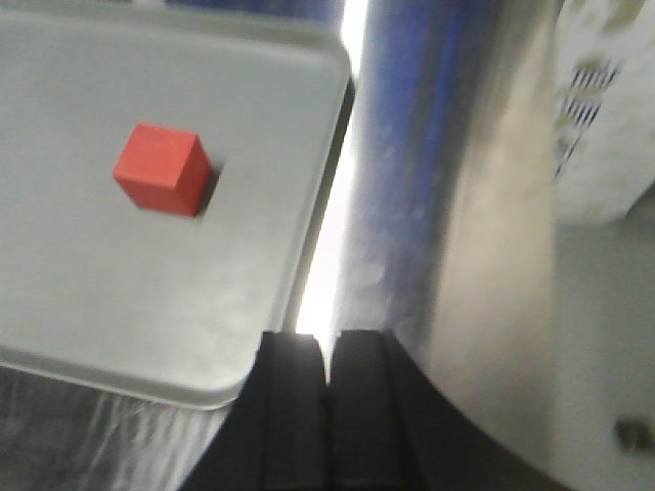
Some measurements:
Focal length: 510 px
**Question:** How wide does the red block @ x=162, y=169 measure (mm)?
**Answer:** The red block @ x=162, y=169 measures 48 mm across.

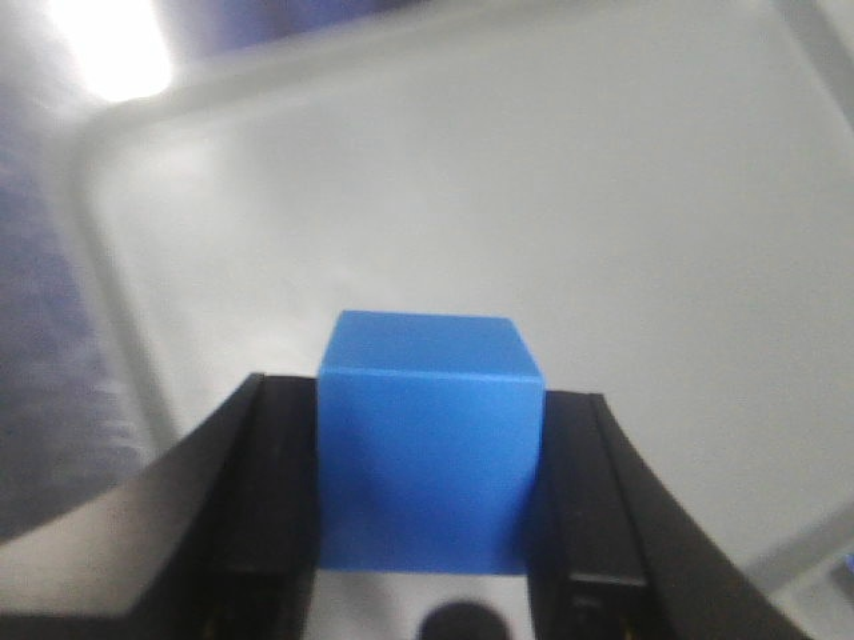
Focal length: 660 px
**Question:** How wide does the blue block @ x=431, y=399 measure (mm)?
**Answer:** The blue block @ x=431, y=399 measures 33 mm across.

